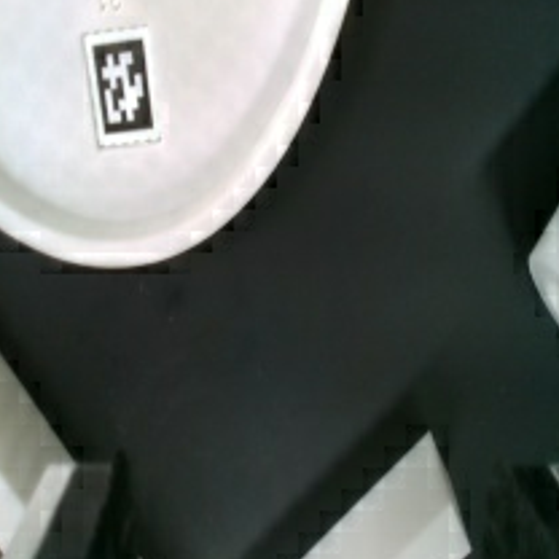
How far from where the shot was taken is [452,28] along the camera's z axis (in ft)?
0.555

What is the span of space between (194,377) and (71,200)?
0.071m

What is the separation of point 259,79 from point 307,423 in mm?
100

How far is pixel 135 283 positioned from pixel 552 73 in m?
0.186

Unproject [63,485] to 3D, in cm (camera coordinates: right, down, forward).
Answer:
(-3.9, 2.1, 7.7)

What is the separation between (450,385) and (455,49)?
9.2 cm

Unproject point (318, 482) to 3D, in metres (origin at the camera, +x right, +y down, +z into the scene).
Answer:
(0.021, 0.060, 0.224)

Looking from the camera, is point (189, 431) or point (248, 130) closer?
point (248, 130)

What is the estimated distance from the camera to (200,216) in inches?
6.95

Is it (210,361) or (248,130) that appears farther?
(210,361)

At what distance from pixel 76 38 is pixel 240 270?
0.084m

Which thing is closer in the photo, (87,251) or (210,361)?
(87,251)

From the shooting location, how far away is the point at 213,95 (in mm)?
170

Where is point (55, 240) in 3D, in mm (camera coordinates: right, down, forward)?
(-91, -9, 174)

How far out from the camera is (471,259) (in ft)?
0.640

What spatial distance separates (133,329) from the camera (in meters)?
0.199

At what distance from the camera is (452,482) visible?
227 mm

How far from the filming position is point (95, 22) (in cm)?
16.2

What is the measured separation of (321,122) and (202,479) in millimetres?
120

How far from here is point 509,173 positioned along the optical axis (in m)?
0.185

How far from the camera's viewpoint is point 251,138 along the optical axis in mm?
174
